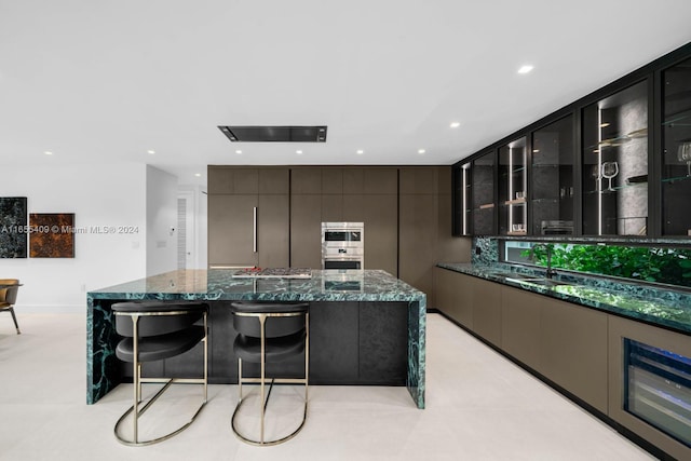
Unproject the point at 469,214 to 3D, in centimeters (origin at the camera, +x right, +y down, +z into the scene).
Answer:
(196, -26, 481)

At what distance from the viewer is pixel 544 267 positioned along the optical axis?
3.77 m

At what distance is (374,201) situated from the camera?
5219mm

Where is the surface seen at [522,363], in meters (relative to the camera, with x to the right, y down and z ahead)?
(1.77, 1.33, 3.03)

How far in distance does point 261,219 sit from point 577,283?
14.4 feet

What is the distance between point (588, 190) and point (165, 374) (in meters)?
4.07

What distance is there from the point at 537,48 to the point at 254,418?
3.19 m

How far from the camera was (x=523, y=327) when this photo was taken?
9.71 ft

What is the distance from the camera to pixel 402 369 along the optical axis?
2.70m

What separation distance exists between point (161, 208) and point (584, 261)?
21.4 ft

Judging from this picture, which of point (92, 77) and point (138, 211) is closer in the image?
point (92, 77)

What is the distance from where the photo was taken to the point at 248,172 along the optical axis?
205 inches

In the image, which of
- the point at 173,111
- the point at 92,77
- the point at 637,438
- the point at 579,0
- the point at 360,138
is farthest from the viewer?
the point at 360,138

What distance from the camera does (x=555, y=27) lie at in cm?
175

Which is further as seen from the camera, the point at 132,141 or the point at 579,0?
the point at 132,141

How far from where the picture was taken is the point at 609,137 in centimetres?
247

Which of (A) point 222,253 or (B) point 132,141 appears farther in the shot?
(A) point 222,253

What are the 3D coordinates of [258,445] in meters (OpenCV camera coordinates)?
(-0.55, 1.37, 1.93)

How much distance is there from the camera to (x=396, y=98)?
2.71m

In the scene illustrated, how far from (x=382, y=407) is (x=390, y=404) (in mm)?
78

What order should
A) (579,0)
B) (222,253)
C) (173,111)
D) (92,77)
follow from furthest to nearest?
(222,253) → (173,111) → (92,77) → (579,0)

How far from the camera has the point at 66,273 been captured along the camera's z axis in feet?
17.0

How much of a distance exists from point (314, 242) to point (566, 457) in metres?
4.02
